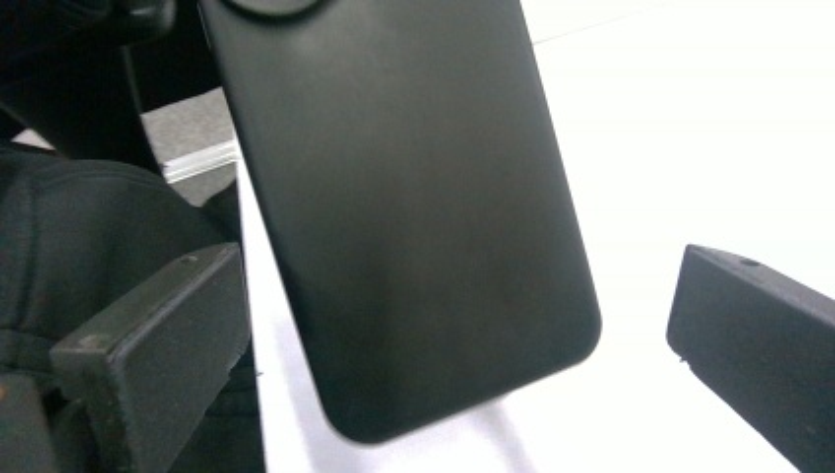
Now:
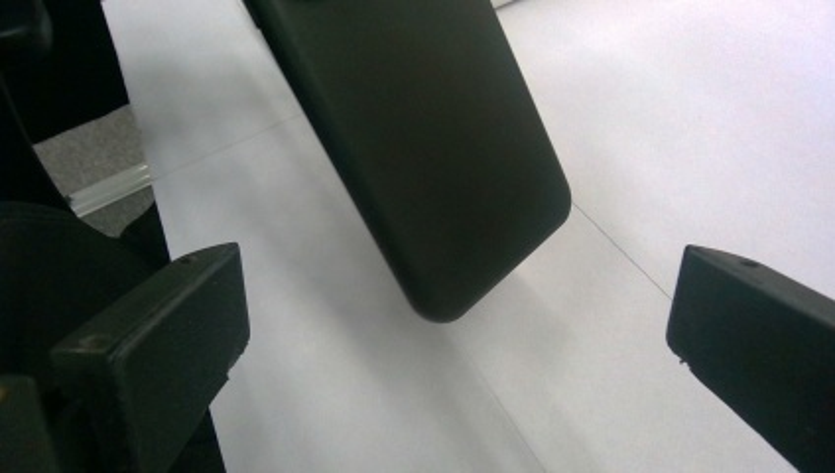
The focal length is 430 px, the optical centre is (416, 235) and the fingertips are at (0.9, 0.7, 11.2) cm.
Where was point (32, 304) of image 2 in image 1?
[121, 257]
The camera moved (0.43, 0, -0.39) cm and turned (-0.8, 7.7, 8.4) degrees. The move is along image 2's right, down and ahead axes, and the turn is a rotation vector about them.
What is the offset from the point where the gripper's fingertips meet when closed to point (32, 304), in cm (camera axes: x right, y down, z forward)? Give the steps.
In image 1: (121, 257)
Lens distortion: small
Corrected for the turn = (121, 257) rotated by (0.8, -7.7, -8.4) degrees = (34, 305)
Shift in x = 34 - 32 = 2 px, too small to triangulate
Depth ≈ 19.6 cm
Right of the camera ≈ -17.7 cm
Down from the camera ≈ 3.2 cm
From the fingertips = (right, down, depth) - fingertips = (-17.7, 3.2, 19.6) - (0.9, 0.7, 11.2) = (-18.6, 2.5, 8.4) cm
Would the fingertips close on that exact spot? no
